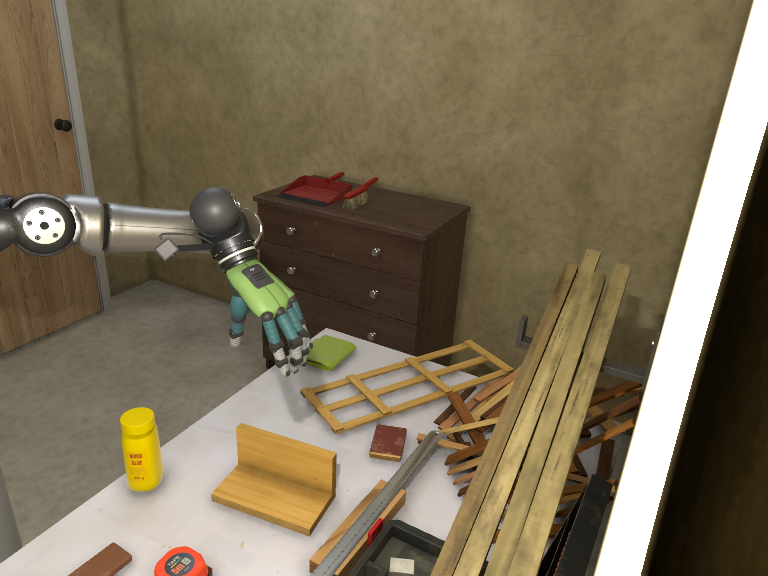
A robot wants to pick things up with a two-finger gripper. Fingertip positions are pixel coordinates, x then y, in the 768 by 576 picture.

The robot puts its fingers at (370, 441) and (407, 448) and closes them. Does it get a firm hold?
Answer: Yes

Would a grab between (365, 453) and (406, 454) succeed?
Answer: Yes

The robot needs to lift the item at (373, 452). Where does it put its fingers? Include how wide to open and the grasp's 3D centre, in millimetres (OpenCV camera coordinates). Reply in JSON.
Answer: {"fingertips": [[368, 441], [409, 448]], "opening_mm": 89, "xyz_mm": [10, 335, 1299]}

